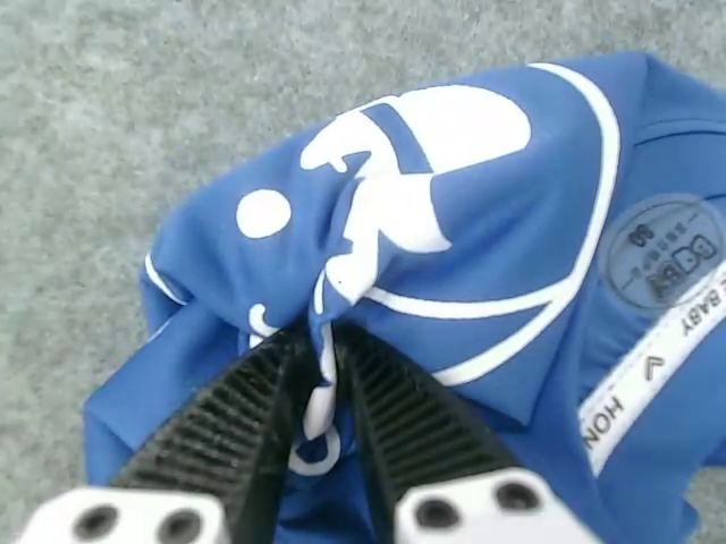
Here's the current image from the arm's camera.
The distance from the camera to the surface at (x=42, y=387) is 123 millimetres.
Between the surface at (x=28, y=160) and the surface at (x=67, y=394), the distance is 57 millimetres.
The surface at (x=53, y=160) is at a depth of 124 millimetres.
